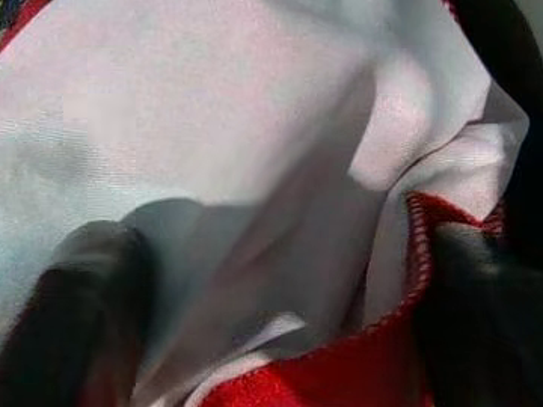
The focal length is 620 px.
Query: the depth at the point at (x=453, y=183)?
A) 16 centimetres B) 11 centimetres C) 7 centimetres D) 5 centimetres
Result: B)
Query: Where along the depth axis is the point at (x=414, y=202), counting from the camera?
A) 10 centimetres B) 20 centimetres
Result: A)
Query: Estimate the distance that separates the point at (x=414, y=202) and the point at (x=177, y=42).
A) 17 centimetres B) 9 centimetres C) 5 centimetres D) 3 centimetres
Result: C)
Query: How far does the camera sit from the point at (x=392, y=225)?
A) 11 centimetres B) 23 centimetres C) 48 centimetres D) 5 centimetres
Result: A)
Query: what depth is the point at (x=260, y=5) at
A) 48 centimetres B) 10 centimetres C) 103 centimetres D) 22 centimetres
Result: B)
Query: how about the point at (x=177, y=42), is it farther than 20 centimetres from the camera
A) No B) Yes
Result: A)
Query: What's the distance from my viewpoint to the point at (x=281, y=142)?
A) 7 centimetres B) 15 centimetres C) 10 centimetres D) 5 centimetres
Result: C)
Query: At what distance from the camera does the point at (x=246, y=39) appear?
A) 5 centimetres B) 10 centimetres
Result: B)
